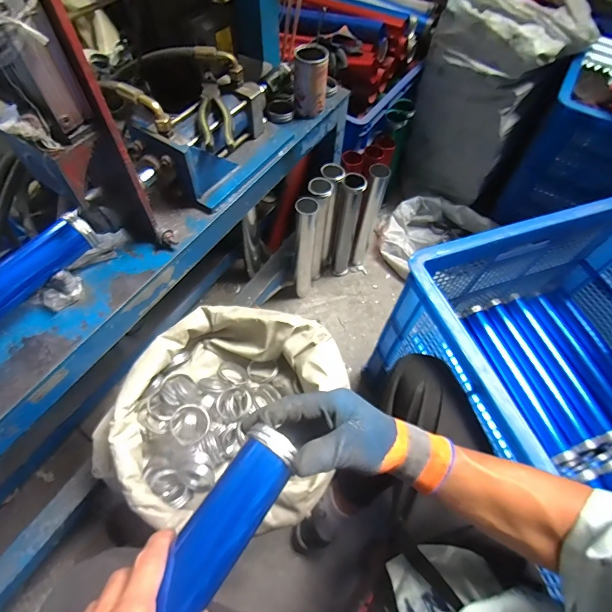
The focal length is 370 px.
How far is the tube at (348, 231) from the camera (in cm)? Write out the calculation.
Edges: (356, 173), (334, 275)
Actual size parallel to the image plane ≈ 30.0 cm
Size in the image = √((356 - 334)² + (275 - 173)²) = 104 px
Depth = focal length · actual size / size in the image = 370 · 30.0 / 104 = 106.7 cm
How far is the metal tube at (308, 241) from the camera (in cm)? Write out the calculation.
Edges: (306, 196), (306, 296)
Actual size parallel to the image plane ≈ 27.5 cm
Size in the image = 296 - 196 = 100 px
Depth = focal length · actual size / size in the image = 370 · 27.5 / 100 = 101.8 cm
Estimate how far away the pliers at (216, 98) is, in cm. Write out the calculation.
Edges: (208, 72), (228, 152)
Actual size parallel to the image plane ≈ 13.8 cm
Size in the image = √((228 - 208)² + (152 - 72)²) = 82 px
Depth = focal length · actual size / size in the image = 370 · 13.8 / 82 = 62.3 cm
